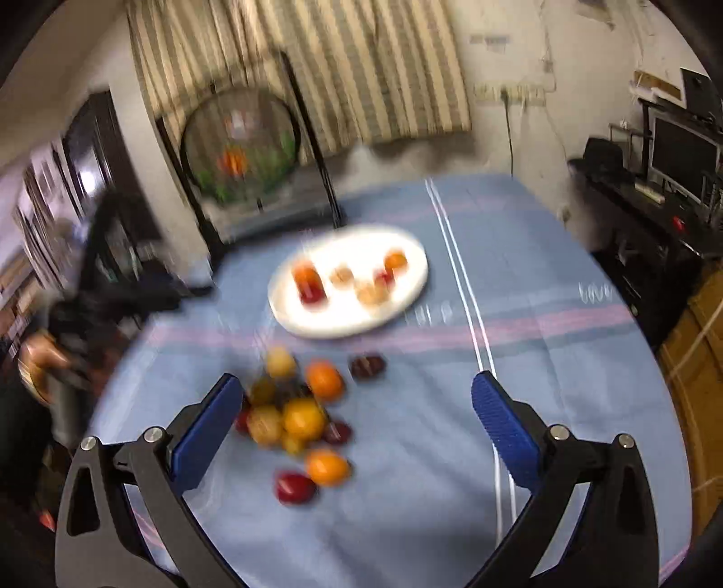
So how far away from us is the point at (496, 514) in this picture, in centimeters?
15.8
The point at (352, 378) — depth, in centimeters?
31.8
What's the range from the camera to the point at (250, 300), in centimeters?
50.1
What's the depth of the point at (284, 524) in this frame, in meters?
0.193
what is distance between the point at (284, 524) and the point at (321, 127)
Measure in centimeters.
114.1
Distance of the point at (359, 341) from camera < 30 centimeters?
No
